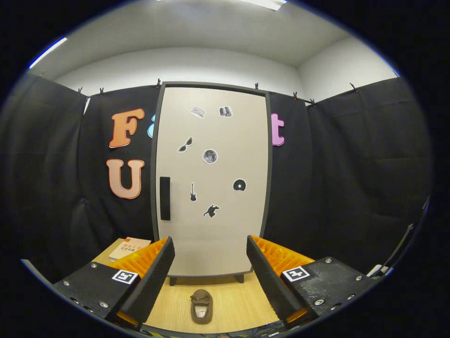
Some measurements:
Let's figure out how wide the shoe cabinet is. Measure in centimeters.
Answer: 36.0
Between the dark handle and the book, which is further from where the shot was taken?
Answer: book
